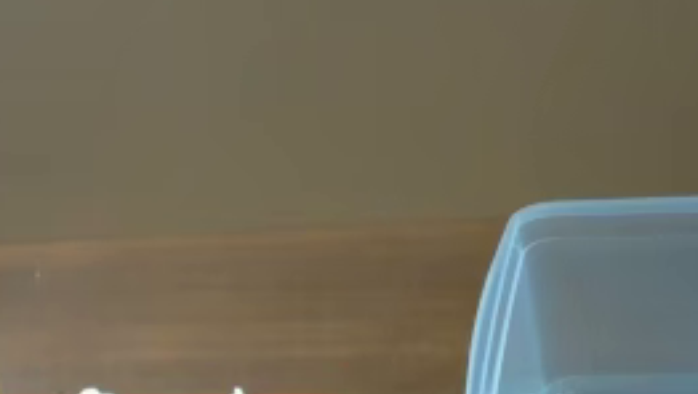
Prompt: What's the as-the-crow-flies distance from the spot at 603,230 to the spot at 507,193? Give it in centimeters. Digits only.
Response: 24.4

Prompt: From this vantage point, how far off is the spot at 94,280? Give it in centimeters. Digits only.
Response: 63.5

Prompt: Answer this for the image: the spot at 523,35 closer to the camera than the spot at 25,203? True or false?
Response: True.

Prompt: Looking at this photo, would you say the spot at 494,129 is nearer to the camera than the spot at 603,230? True or false?
Response: False.

Prompt: Is the spot at 507,193 nearer to the point the photo was taken from than the spot at 214,336? True or false?
Response: False.

Prompt: How long would a straight line from the spot at 523,35 to the spot at 214,336 be? Give it in centimeters. Digits only.
Response: 27.5

